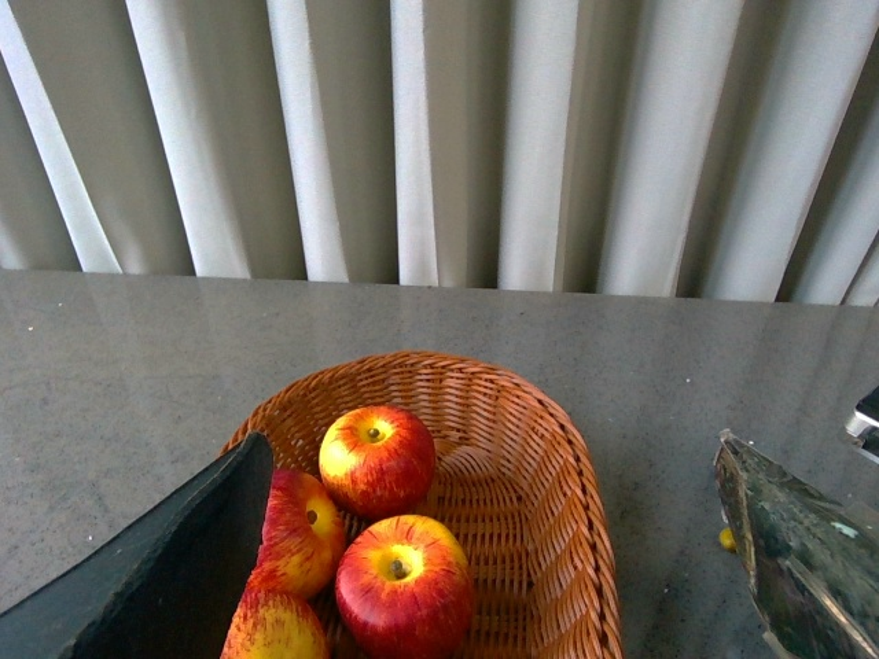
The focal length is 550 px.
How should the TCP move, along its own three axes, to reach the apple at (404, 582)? 25 mm left, 161 mm down, 89 mm forward
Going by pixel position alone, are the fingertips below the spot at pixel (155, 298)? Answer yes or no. yes
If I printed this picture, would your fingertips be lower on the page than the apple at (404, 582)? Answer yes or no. no
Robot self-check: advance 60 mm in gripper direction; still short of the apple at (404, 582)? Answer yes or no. yes
